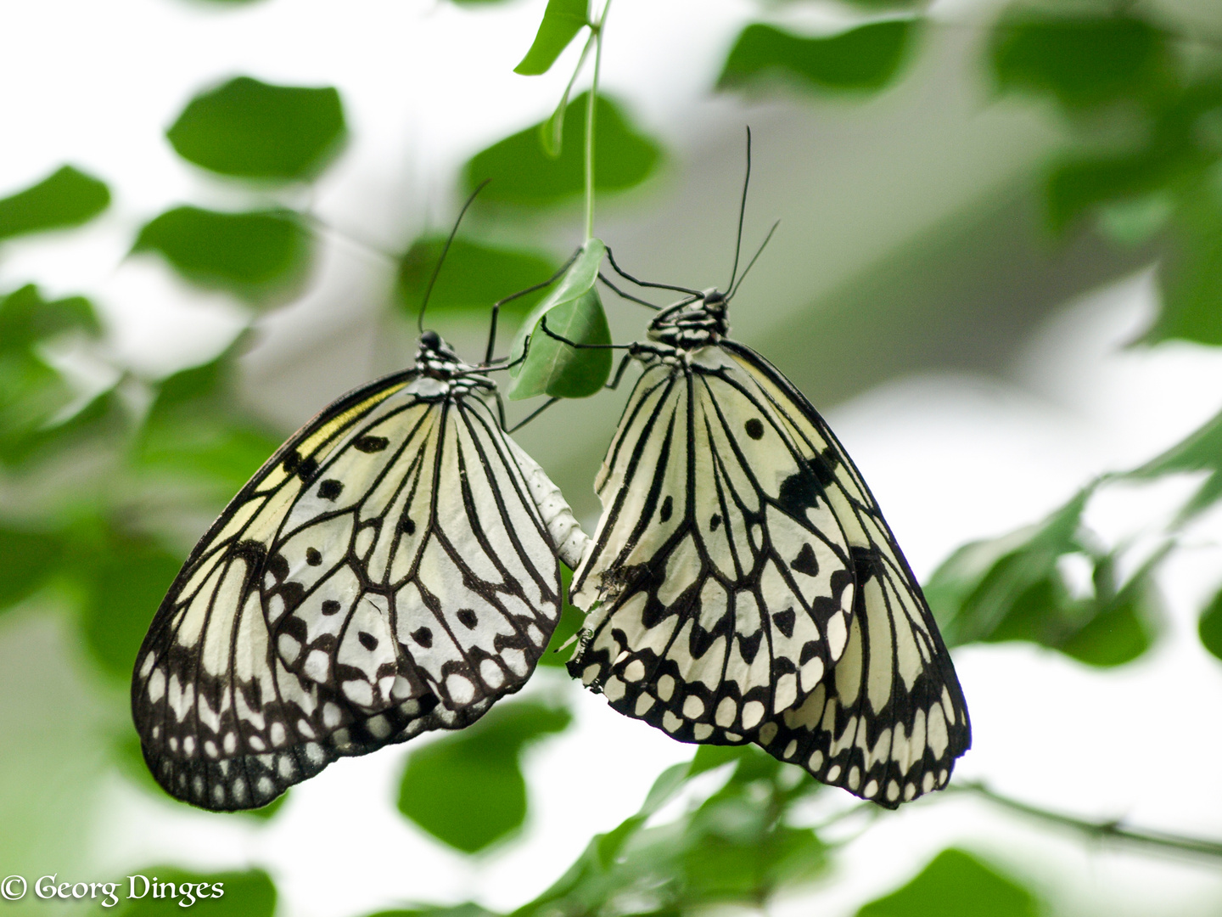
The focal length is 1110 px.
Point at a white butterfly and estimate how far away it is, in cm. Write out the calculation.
Location: (759, 577)
Endpoints: (613, 261), (888, 805)
Size in the image = √((888 − 613)² + (805 − 261)²) = 610 px
Actual size ≈ 8.6 cm
Depth = focal length × actual size ÷ size in the image = 1110 × 8.6 ÷ 610 = 15.6 cm
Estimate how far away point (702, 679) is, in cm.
15.2
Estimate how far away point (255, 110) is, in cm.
18.2
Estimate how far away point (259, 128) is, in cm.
18.2
